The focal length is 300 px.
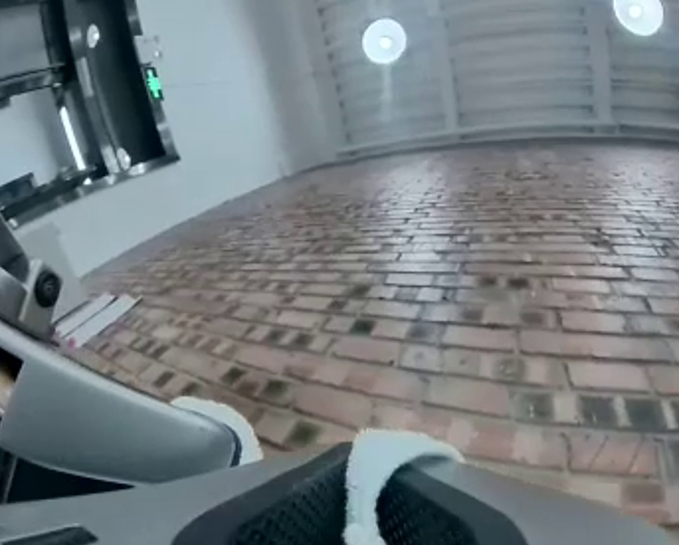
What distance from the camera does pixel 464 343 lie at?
44.4cm

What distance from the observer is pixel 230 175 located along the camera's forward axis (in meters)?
3.141

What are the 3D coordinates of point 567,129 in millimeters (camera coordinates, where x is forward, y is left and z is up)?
(2782, -2628, 1730)

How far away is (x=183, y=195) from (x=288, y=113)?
1.980 meters

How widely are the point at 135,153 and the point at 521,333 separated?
2.982 m

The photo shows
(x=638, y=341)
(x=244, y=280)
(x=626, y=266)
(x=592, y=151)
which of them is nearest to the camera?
(x=638, y=341)

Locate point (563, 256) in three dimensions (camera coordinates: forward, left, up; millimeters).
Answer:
(587, -517, 43)

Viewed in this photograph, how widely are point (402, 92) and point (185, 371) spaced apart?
13.738 ft

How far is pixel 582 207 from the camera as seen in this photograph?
0.816 m

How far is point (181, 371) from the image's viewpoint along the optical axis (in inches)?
22.24

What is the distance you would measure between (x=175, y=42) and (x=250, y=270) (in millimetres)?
3005

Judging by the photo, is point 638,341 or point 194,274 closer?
point 638,341

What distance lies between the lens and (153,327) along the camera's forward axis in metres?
0.782

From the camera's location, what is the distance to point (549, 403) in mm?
303

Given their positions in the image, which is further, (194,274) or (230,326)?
(194,274)

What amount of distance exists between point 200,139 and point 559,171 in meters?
3.063

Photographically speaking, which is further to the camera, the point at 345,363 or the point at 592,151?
the point at 592,151

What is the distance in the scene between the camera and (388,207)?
1.282 metres

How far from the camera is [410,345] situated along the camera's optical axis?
1.554 ft

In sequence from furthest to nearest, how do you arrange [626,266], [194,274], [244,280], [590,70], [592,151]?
[590,70] > [592,151] > [194,274] > [244,280] > [626,266]

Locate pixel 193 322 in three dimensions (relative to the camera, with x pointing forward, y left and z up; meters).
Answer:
(0.748, 0.388, -0.127)

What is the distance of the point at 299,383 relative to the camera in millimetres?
459

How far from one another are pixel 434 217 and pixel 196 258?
1034mm
